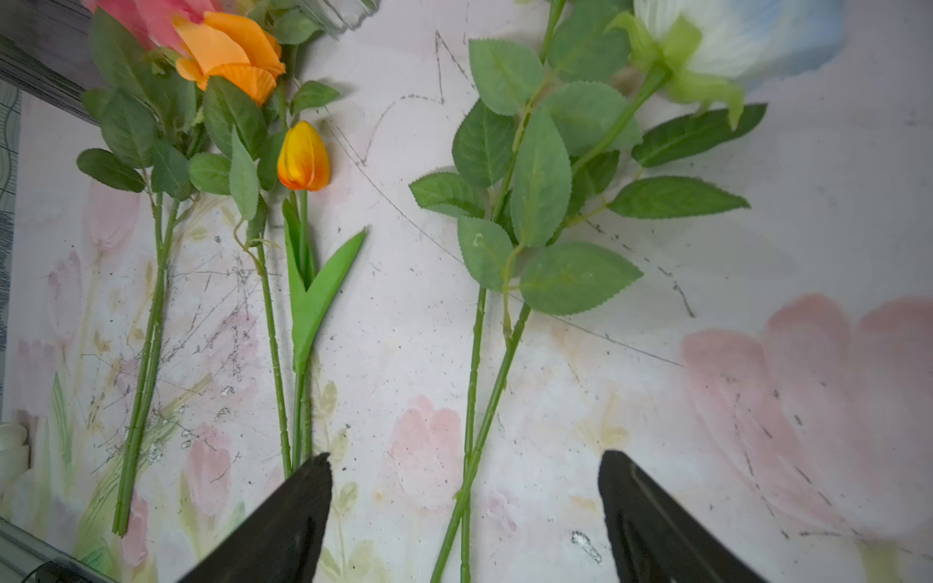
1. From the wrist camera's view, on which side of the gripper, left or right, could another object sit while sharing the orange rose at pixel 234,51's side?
Left.
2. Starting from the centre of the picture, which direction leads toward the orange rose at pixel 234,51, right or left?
Left.
